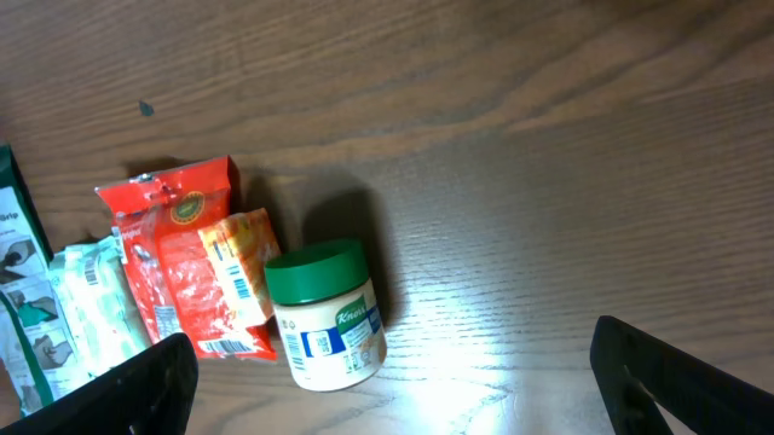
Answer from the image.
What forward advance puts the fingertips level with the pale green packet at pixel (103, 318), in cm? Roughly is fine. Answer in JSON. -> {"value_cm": 20}
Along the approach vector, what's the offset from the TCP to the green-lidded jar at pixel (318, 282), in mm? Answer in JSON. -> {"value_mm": 123}
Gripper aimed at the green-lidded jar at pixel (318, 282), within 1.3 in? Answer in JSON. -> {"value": false}
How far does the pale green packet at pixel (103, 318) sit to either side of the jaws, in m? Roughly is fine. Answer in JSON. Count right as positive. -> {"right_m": -0.25}
